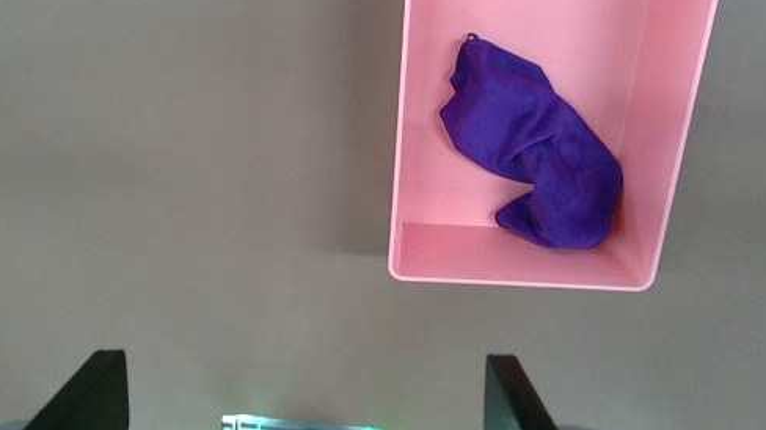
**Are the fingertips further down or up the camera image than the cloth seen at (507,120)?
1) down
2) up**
1

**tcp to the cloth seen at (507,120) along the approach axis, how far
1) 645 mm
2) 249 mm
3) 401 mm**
3

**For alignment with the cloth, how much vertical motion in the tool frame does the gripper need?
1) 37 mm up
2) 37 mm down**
1

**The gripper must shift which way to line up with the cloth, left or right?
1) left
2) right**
2

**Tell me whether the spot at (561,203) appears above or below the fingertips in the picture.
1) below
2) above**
2

